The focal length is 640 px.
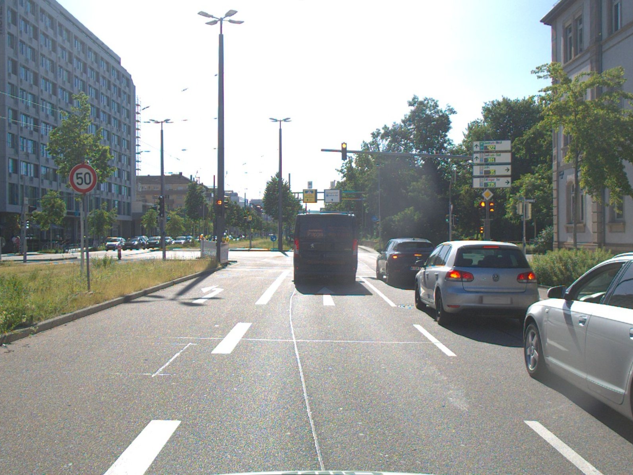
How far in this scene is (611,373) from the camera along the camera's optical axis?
530 cm

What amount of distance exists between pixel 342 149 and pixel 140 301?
1920 centimetres

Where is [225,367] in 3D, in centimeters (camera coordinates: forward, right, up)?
(737, -106, -143)

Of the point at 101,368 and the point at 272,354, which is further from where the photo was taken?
the point at 272,354

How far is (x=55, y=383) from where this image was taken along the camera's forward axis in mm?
6499

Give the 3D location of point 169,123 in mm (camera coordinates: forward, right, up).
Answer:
(64136, -14914, 10984)

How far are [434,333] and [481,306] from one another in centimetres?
109

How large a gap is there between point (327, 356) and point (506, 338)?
3.26 metres

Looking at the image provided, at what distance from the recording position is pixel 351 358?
811 cm

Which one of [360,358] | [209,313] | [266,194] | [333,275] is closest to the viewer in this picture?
[360,358]

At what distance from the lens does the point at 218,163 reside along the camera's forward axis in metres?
33.2

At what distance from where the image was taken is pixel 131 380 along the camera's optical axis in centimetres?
659

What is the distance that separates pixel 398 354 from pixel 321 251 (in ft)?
38.2

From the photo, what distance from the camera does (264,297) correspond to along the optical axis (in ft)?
52.4

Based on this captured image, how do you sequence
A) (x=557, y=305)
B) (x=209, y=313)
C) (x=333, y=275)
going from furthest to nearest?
1. (x=333, y=275)
2. (x=209, y=313)
3. (x=557, y=305)

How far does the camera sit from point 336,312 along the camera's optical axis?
13.0 metres

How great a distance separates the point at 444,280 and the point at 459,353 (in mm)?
2799

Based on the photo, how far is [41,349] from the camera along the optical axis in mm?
8262

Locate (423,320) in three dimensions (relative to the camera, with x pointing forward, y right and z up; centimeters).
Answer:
(1192, 198, -146)

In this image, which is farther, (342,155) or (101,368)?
(342,155)

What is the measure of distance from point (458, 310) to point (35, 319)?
277 inches

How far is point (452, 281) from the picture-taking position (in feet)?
36.9

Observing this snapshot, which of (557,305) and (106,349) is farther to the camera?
(106,349)
